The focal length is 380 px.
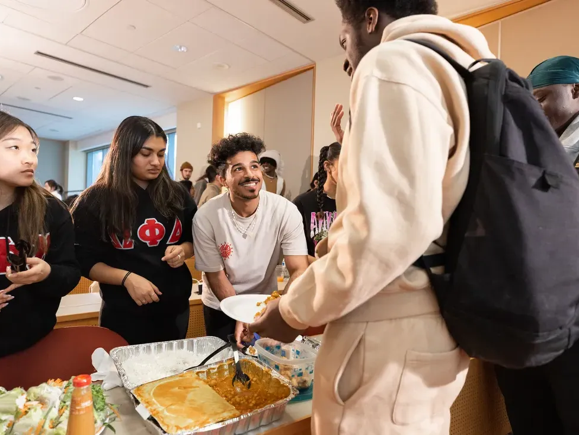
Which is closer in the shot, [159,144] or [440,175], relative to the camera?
[440,175]

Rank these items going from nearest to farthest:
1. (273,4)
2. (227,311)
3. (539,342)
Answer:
(539,342), (227,311), (273,4)

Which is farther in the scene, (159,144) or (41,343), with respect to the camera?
(159,144)

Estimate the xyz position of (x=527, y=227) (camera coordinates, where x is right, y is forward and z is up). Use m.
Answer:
(0.37, 0.59, -0.02)

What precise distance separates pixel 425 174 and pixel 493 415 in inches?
67.0

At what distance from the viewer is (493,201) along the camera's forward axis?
2.00ft

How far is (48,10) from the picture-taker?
3744mm

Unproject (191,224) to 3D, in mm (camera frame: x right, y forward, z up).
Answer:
(-489, 1890, -35)

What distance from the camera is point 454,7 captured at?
352cm

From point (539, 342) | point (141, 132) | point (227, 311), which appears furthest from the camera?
point (141, 132)

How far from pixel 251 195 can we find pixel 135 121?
615mm

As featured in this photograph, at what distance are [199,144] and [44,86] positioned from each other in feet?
8.71

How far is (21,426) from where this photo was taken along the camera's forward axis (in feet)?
2.72

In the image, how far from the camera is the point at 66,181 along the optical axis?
12.2 meters

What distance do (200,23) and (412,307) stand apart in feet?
13.5

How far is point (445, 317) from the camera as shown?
0.69 metres

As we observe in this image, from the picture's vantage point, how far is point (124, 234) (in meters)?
1.66

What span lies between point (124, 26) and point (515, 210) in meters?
4.56

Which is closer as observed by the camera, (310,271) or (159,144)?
(310,271)

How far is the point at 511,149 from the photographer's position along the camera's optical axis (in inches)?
24.3

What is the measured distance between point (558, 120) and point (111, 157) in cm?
184

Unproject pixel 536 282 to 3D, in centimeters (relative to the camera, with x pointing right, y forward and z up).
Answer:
(38, 59, -10)

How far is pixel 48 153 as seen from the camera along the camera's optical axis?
38.1 ft
